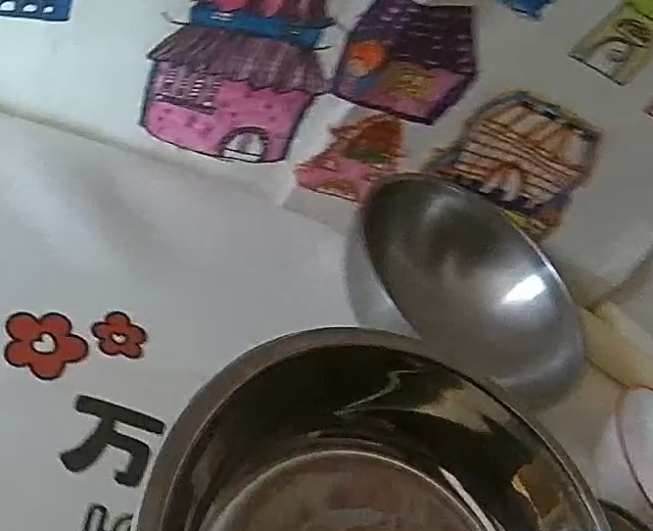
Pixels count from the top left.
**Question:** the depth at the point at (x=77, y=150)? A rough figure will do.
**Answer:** 33cm

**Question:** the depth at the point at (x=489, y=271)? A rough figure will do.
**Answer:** 36cm

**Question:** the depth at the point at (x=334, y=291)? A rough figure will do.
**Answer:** 35cm

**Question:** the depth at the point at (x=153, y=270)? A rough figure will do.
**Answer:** 31cm

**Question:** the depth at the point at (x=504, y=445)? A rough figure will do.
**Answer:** 20cm

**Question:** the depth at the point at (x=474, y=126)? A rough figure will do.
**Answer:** 35cm

